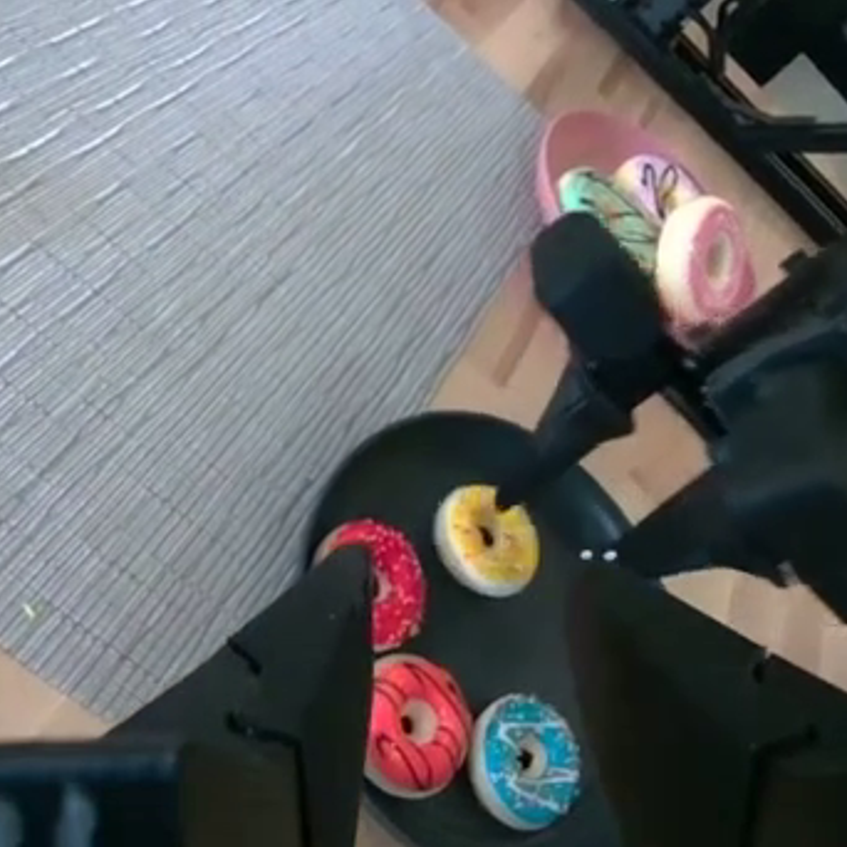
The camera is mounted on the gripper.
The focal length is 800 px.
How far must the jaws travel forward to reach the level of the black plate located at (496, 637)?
around 20 centimetres
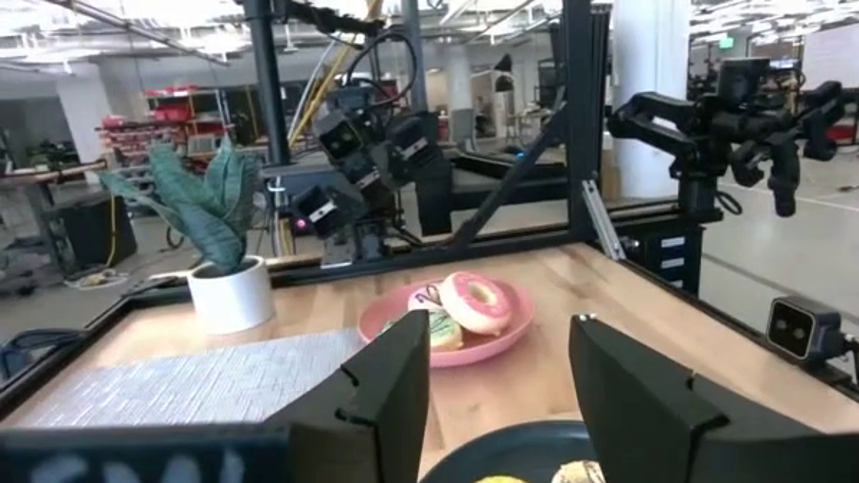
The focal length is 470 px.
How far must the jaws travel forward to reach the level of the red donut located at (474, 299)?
around 37 centimetres
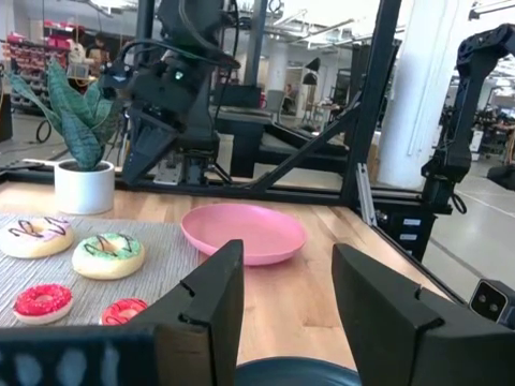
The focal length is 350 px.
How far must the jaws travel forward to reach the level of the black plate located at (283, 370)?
around 13 centimetres
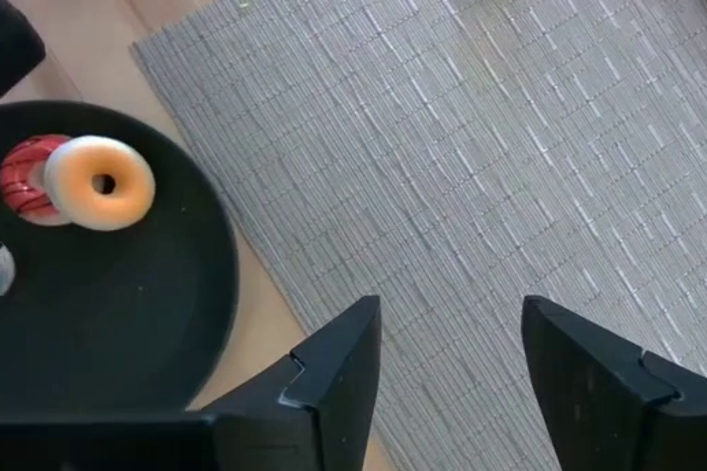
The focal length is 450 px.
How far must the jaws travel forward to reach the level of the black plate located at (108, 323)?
around 12 centimetres
